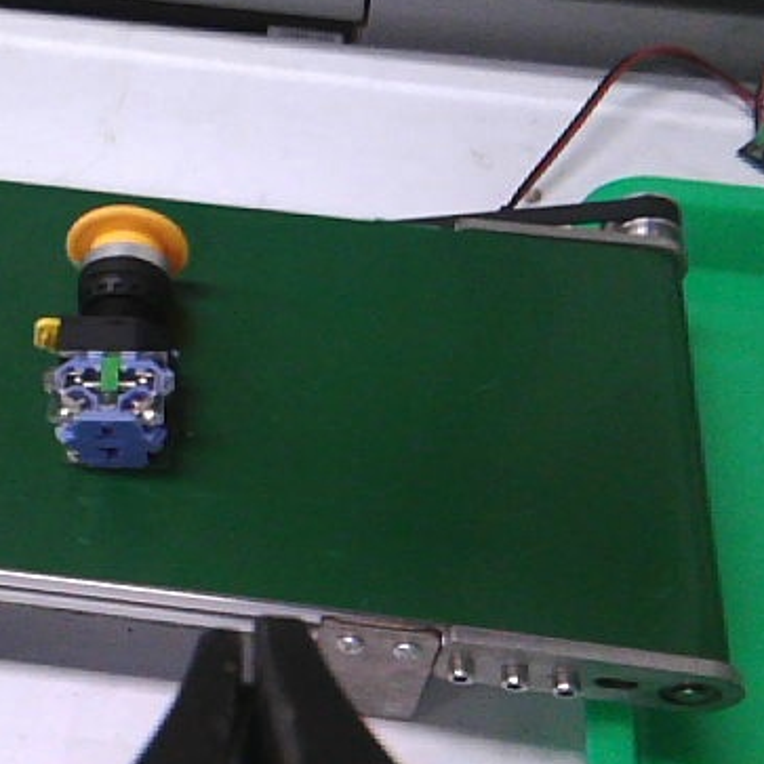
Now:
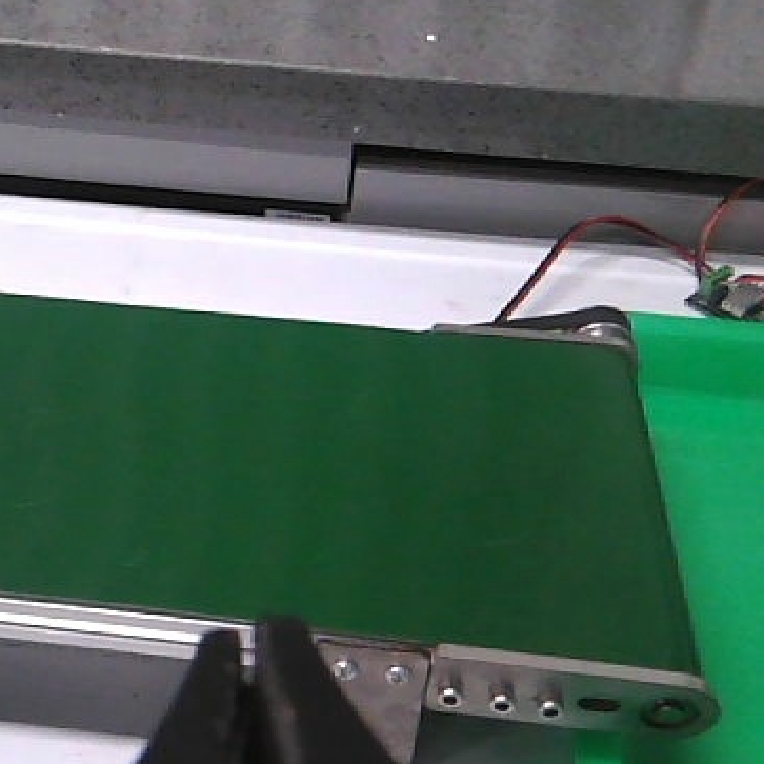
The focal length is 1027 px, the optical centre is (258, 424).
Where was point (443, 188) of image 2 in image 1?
[474, 8]
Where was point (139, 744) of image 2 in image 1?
[137, 681]
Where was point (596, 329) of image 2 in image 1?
[642, 225]
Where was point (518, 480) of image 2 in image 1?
[546, 424]
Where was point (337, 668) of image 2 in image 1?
[342, 646]
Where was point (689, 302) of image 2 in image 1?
[742, 153]
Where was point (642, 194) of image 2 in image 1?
[706, 19]
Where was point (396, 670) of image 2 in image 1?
[405, 647]
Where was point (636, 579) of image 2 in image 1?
[668, 548]
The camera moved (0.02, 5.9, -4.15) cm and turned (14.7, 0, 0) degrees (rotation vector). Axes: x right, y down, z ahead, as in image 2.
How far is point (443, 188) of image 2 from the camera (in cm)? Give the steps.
Same point in image 1: (474, 8)
Lens distortion: small
Without the rotation = (474, 8) rotated by (-14.7, 0, 0) degrees = (460, 292)
Parallax in y = 292 - 188 = 104 px
Pixels from centre = 292 - 424 = -132 px
Depth = (focal length * move down - pixels from centre * move ahead) / parallax = (1027 * 5.9 - (-132) * (-4.15)) / 104 = (6059.3 - 547.8) / 104 = 5511.5 / 104 = 53.0 cm
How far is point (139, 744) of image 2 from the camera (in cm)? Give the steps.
Same point in image 1: (137, 681)
Lens distortion: small
Without the rotation = (137, 681) rotated by (-14.7, 0, 0) degrees = (124, 987)
Parallax in y = 987 - 744 = 243 px
Pixels from centre = 987 - 424 = 563 px
Depth = (focal length * move down - pixels from centre * move ahead) / parallax = (1027 * 5.9 - 563 * (-4.15)) / 243 = (6059.3 - (-2336.45)) / 243 = 8395.75 / 243 = 34.6 cm
